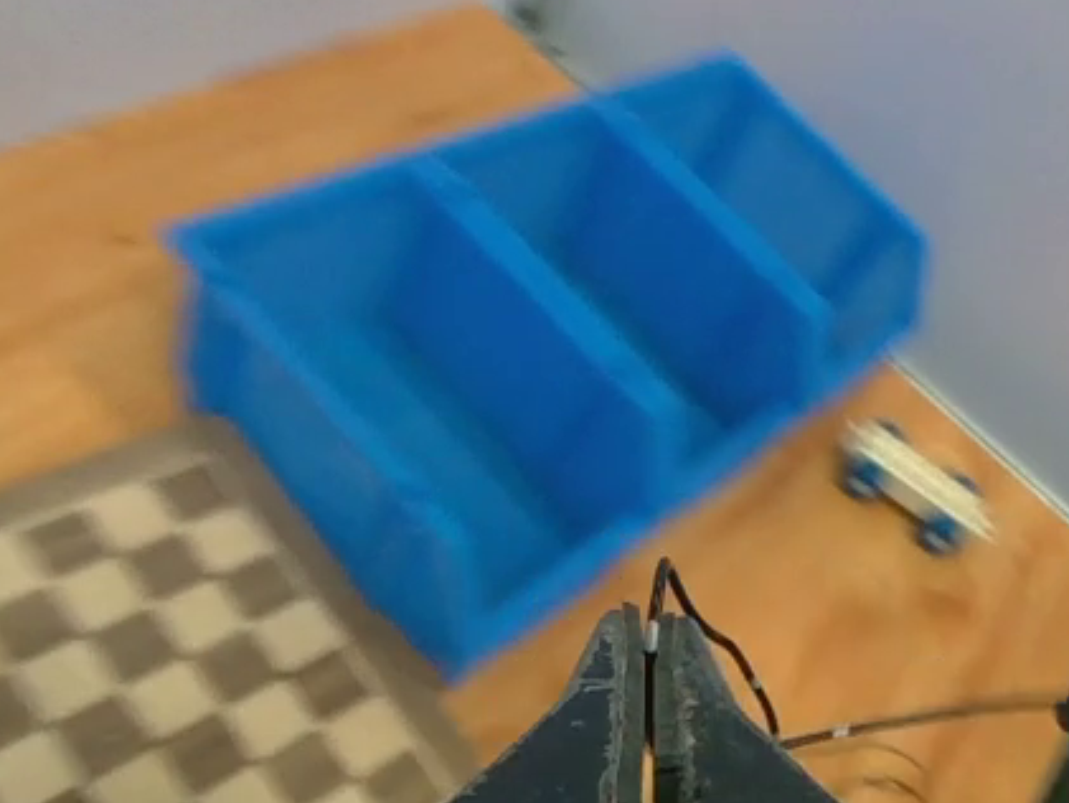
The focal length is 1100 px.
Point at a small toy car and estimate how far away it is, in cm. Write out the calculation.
Pixel: (889, 473)
Edges: (844, 439), (976, 534)
Apparent size = sqrt((976 - 844)^2 + (534 - 439)^2) = 163 px
Physical size ≈ 11.1 cm
Distance = focal length * physical size / apparent size = 1100 * 11.1 / 163 = 74.9 cm
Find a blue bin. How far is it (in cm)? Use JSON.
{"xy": [509, 334], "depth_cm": 60.0}
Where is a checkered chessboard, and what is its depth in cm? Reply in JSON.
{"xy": [97, 674], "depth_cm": 46.6}
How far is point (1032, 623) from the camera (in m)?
0.763
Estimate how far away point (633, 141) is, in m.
0.686
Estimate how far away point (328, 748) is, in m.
0.491
